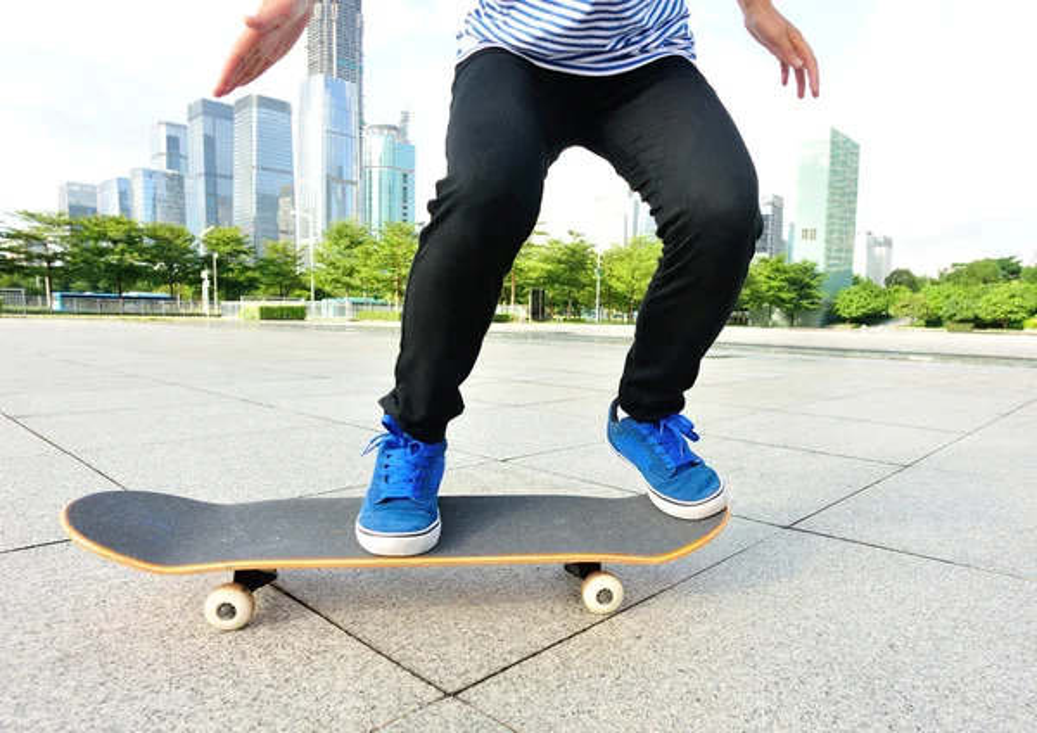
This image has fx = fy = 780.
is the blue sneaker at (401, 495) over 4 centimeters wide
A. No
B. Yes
B
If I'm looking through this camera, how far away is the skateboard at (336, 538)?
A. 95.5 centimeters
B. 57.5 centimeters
A
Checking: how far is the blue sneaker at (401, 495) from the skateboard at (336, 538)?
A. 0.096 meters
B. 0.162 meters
A
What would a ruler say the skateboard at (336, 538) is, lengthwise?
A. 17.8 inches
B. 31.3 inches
B
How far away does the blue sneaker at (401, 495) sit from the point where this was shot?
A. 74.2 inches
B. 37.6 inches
B
